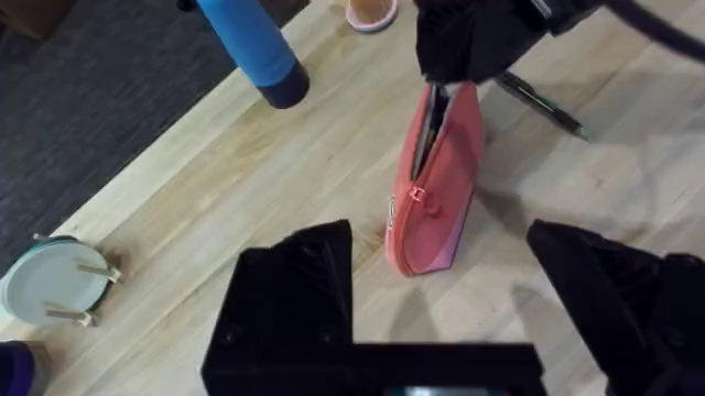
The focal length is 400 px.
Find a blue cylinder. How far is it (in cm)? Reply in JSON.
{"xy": [248, 32], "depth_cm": 49.0}
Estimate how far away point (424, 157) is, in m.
0.402
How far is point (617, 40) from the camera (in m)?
0.497
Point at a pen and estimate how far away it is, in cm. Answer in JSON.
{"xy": [514, 86], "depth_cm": 50.7}
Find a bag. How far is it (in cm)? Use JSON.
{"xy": [442, 152], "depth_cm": 41.2}
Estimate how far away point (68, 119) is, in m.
2.122
